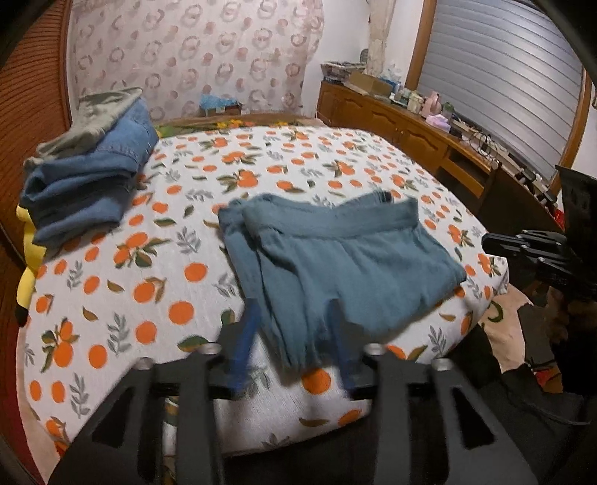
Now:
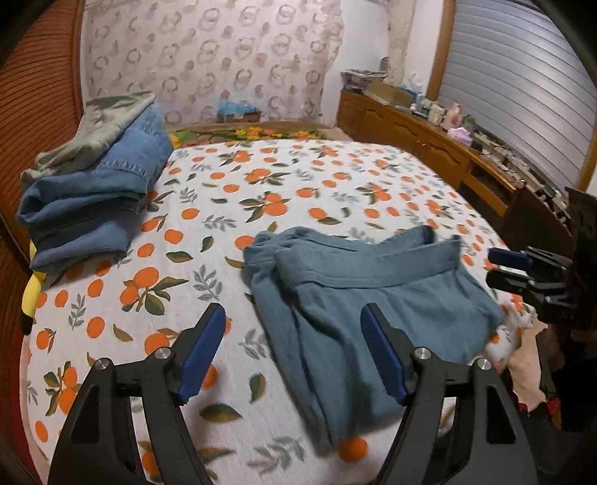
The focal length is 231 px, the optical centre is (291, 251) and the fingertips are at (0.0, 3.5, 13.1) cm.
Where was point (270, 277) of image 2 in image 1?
[239, 230]
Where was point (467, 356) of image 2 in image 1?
[426, 300]
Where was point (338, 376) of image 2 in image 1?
[294, 303]
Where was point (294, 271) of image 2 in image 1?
[257, 220]
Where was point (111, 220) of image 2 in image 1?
[106, 196]
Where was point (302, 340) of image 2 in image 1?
[263, 276]
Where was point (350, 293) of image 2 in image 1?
[308, 241]
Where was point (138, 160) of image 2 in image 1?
[130, 144]
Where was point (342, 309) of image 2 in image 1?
[300, 251]
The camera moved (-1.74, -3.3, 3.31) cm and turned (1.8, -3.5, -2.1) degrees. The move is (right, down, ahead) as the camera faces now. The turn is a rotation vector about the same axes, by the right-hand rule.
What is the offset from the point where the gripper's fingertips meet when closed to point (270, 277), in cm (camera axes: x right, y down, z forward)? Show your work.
Match in image 1: (239, 230)
Lens distortion: small
Without the rotation = (239, 230) rotated by (-1.8, 3.5, 2.1) degrees = (254, 236)
Shift in y = 236 − 277 = -41 px
Pixels from centre = 236 − 251 = -15 px
Depth = (focal length × move down − pixels from centre × move ahead) ÷ shift = (231 × (-3.3) − (-15) × 3.31) ÷ (-41) = (-762.3 − (-49.65)) ÷ (-41) = -712.65 ÷ (-41) = 17.4 cm
Right of the camera = (x − centre x) × depth ÷ focal length = (270 − 291) × 17.4 ÷ 231 = -1.6 cm
Down from the camera = (y − centre y) × depth ÷ focal length = (277 − 251) × 17.4 ÷ 231 = 2.0 cm
From the fingertips = (right, down, depth) − fingertips = (-1.6, 2.0, 17.4) − (0.0, 3.5, 13.1) = (-1.6, -1.5, 4.3) cm
Between the fingers? no
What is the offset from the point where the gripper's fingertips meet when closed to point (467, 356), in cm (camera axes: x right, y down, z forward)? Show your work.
Match in image 1: (426, 300)
Lens distortion: too large to triangulate
Depth by eye ≈ 13.3 cm
Right of the camera ≈ 14.4 cm
Down from the camera ≈ 8.6 cm
From the fingertips = (right, down, depth) − fingertips = (14.4, 8.6, 13.3) − (0.0, 3.5, 13.1) = (14.4, 5.1, 0.2) cm
Between the fingers? no
